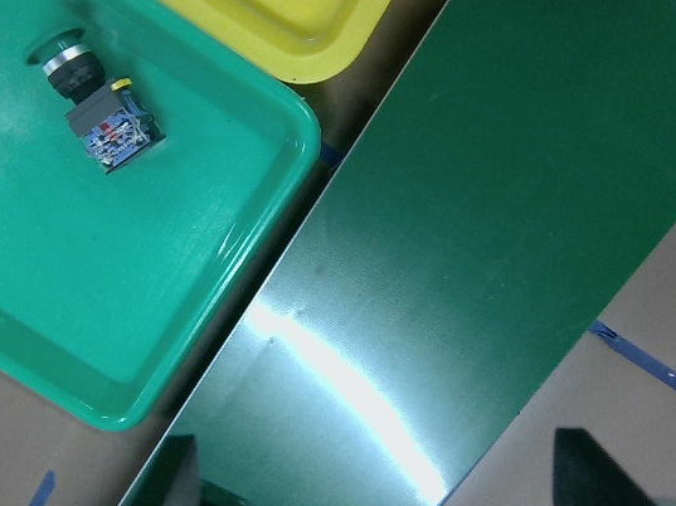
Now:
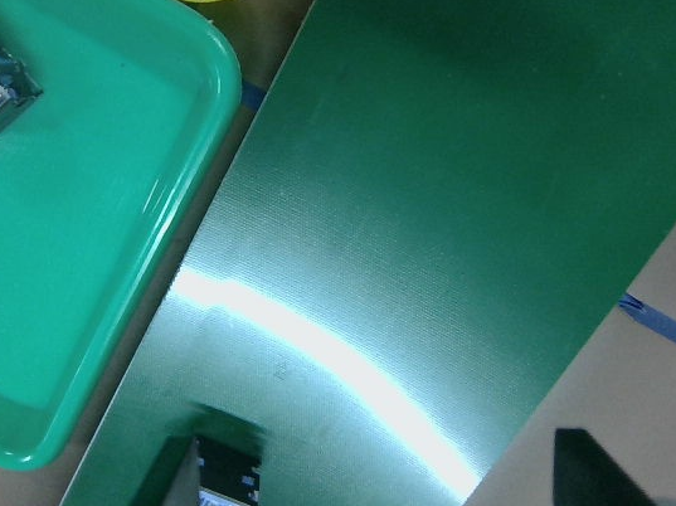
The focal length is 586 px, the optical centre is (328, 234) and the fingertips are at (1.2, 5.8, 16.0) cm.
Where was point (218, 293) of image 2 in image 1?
[276, 325]
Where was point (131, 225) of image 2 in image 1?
[220, 242]
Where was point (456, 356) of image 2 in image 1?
[449, 375]
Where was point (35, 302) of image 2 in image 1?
[135, 297]
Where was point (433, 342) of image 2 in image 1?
[434, 365]
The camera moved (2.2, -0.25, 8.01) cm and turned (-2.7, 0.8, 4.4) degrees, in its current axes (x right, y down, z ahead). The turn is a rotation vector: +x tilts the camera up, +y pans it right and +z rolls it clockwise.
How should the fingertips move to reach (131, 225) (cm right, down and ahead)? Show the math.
Match in image 1: (220, 242)
Lens distortion: small
With the camera's turn undone = (220, 242) rotated by (2.7, -0.8, -4.4) degrees = (211, 223)
Disparity in x = 211 - 131 = 80 px
Pixels from centre = 211 - 328 = -117 px
Depth = (focal length × move right - pixels from centre × move ahead) / disparity = (586 × 2.2 - (-117) × 8.01) / 80 = (1289.2 - (-937.17)) / 80 = 2226.37 / 80 = 27.8 cm
Right of the camera = (x - centre x) × depth / focal length = (131 - 328) × 27.8 / 586 = -9.3 cm
Down from the camera = (y - centre y) × depth / focal length = (225 - 234) × 27.8 / 586 = -0.4 cm
Offset = (right, down, depth) - fingertips = (-9.3, -0.4, 27.8) - (1.2, 5.8, 16.0) = (-10.5, -6.2, 11.8) cm
Between the fingers? no
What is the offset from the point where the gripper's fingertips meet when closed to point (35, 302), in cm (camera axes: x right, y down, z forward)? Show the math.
Match in image 1: (135, 297)
Lens distortion: small
With the camera's turn undone = (135, 297) rotated by (2.7, -0.8, -4.4) degrees = (131, 284)
Disparity in x = 131 - 35 = 96 px
Pixels from centre = 131 - 328 = -197 px
Depth = (focal length × move right - pixels from centre × move ahead) / disparity = (586 × 2.2 - (-197) × 8.01) / 96 = (1289.2 - (-1577.97)) / 96 = 2867.17 / 96 = 29.9 cm
Right of the camera = (x - centre x) × depth / focal length = (35 - 328) × 29.9 / 586 = -14.9 cm
Down from the camera = (y - centre y) × depth / focal length = (302 - 234) × 29.9 / 586 = 3.5 cm
Offset = (right, down, depth) - fingertips = (-14.9, 3.5, 29.9) - (1.2, 5.8, 16.0) = (-16.1, -2.3, 13.9) cm
Between the fingers? no
